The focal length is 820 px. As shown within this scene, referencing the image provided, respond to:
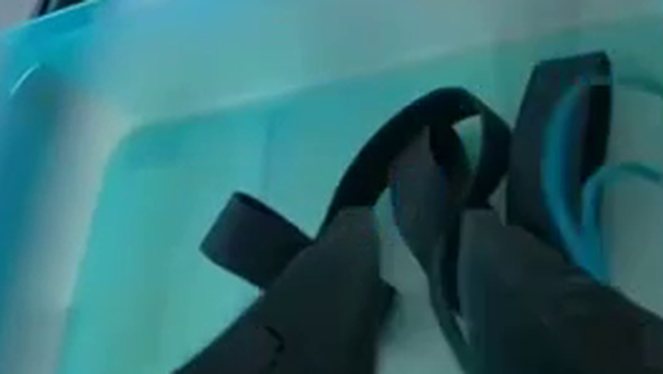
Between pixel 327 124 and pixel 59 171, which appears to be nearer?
pixel 327 124

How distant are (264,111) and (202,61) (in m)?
0.03

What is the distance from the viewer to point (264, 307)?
7.7 cm

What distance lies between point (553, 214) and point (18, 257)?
21.5 cm

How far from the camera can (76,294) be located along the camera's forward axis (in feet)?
1.06

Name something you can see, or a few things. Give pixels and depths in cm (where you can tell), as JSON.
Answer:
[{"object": "bin", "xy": [38, 187], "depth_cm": 32.9}, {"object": "teal rubber band", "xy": [578, 156]}]

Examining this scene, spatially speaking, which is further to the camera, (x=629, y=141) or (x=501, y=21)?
(x=501, y=21)

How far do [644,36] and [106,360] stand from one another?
21.2cm

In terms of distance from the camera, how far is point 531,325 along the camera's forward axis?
0.08 m

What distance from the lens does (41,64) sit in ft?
1.01

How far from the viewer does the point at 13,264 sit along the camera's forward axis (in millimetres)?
321

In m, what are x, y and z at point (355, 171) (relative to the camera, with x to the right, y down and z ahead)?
(0.007, -0.005, 0.247)

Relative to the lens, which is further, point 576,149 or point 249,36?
point 249,36

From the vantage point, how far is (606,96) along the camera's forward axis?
0.22 metres

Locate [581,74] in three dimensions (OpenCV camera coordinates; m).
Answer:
(0.068, -0.031, 0.218)

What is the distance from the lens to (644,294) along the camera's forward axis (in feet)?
0.66

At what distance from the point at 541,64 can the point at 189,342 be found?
0.15 meters

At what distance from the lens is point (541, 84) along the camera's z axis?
223mm
